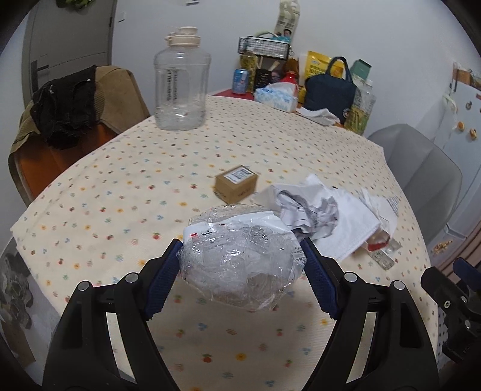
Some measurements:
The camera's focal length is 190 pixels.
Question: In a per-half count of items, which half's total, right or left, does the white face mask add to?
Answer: Right

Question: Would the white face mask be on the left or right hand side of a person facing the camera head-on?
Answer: Left

